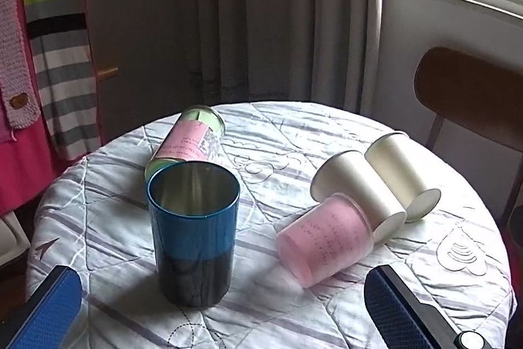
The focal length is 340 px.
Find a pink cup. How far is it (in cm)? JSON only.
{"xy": [331, 236], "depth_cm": 26.3}
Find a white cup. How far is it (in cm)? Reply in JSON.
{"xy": [393, 156], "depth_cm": 34.3}
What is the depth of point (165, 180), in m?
0.254
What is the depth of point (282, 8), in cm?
102.2
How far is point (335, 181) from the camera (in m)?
0.315
